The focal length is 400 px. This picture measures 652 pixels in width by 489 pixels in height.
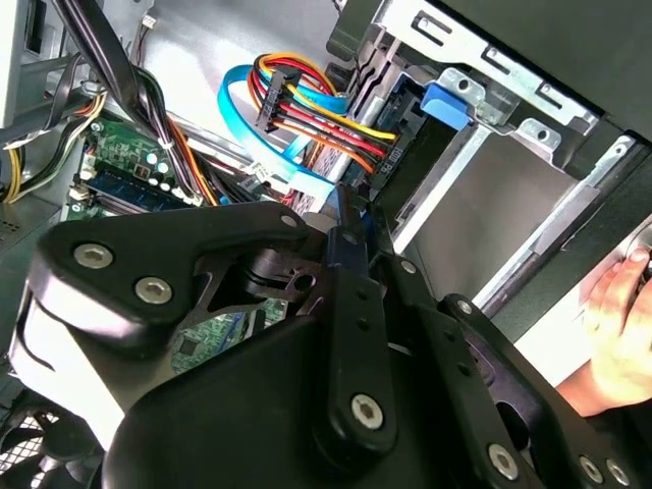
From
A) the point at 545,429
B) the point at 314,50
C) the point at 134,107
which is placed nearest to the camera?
the point at 545,429

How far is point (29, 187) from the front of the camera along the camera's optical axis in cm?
30.0

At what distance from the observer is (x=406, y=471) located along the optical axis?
0.066m

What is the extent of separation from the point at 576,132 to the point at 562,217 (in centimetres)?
3.2

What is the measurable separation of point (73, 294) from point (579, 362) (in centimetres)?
49.9

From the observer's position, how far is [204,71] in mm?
283

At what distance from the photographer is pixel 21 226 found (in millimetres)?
295

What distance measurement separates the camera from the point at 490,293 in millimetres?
170

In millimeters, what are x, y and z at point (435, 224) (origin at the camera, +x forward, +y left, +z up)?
(287, -79, 12)

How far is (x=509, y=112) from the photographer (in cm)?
14.5

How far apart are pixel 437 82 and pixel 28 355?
135mm

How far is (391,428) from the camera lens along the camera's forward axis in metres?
0.063

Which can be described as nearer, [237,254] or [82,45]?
[237,254]

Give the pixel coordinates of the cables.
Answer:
(307, 113)

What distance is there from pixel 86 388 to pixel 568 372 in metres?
0.500

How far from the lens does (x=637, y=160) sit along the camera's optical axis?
0.449ft

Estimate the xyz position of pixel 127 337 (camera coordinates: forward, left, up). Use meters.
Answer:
(0.065, 0.032, -0.015)

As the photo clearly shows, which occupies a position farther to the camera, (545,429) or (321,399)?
(545,429)
